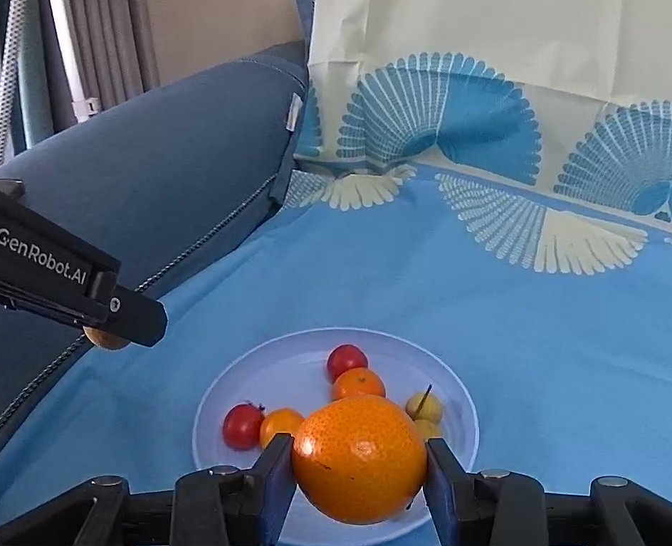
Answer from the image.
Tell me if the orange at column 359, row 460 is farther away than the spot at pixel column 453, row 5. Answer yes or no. no
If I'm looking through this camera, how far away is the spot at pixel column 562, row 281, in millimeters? 498 millimeters
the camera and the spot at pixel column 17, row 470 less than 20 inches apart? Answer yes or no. yes
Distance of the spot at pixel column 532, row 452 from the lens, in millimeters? 340 millimeters
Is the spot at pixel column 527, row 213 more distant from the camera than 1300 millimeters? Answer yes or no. no
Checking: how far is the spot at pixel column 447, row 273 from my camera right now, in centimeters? 51.2 centimeters
